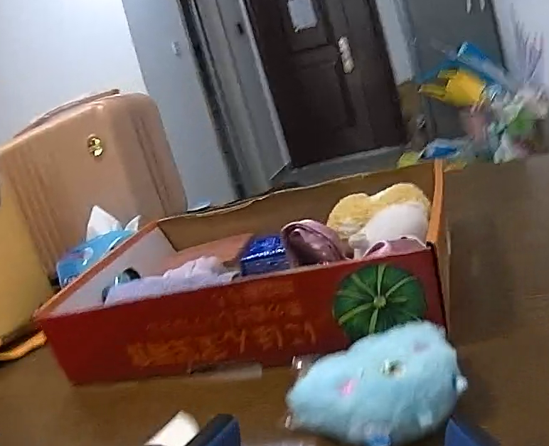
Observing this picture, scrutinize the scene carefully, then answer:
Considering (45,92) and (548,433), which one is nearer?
(548,433)

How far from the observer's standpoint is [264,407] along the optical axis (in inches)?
12.29

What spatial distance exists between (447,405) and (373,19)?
474.3cm

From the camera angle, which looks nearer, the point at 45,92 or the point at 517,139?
the point at 517,139

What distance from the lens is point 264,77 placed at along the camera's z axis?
4.895 metres

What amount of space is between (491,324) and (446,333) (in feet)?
0.108

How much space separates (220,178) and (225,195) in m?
0.132

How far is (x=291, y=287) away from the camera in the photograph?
1.059 feet

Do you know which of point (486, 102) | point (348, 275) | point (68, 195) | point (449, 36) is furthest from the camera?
point (449, 36)

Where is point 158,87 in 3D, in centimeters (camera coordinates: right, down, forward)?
(-69.9, -81.5, 305.3)

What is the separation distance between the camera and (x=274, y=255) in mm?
506

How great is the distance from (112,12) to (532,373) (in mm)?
3025

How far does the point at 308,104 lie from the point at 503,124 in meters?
3.062

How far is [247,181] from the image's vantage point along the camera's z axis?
4.130 m

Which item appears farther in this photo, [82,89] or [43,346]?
[82,89]

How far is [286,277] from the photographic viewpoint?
12.62 inches

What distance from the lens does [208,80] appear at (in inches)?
151.54

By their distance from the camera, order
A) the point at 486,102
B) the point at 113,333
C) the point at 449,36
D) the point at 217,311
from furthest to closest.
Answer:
the point at 449,36 > the point at 486,102 > the point at 113,333 > the point at 217,311

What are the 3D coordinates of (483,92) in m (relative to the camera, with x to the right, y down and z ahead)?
(0.943, -0.633, 2.273)

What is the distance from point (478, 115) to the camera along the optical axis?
2355mm

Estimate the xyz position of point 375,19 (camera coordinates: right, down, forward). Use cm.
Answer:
(85.0, -186.3, 448.8)

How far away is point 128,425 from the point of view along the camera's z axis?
338 mm

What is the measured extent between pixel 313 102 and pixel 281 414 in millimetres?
4740
